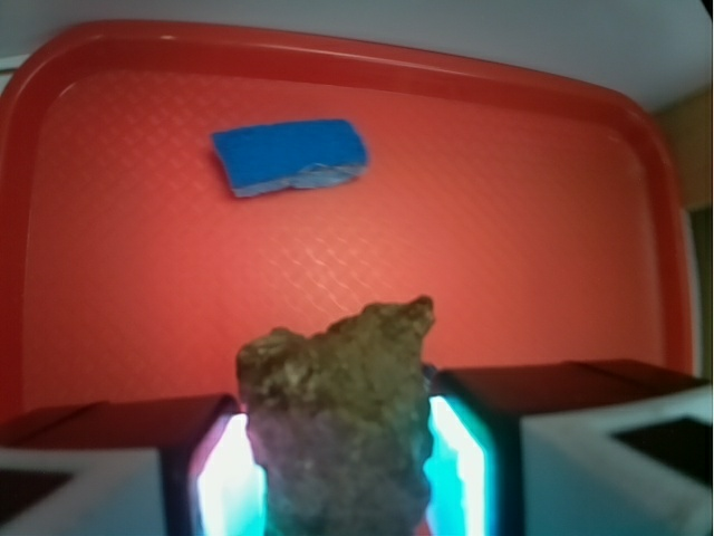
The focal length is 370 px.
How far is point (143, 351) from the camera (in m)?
0.163
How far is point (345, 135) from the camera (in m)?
0.174
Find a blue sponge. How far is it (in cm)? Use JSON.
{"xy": [304, 153], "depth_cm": 16.9}
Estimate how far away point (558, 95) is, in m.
0.217
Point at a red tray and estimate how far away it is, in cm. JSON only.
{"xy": [514, 200], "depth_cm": 21.4}
